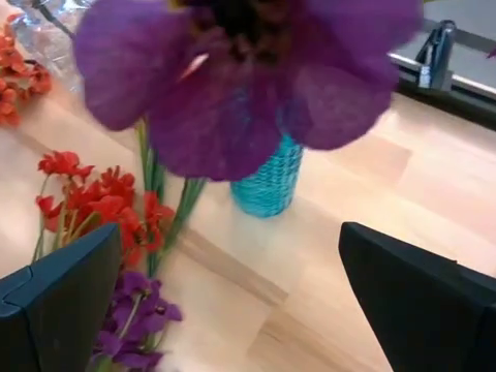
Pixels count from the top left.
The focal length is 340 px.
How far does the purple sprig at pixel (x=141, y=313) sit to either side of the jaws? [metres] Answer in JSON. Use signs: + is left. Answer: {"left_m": 0.060}
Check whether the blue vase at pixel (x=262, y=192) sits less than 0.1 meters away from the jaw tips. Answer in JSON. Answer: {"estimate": false}
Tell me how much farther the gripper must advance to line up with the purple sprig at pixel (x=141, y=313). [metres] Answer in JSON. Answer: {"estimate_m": 0.104}
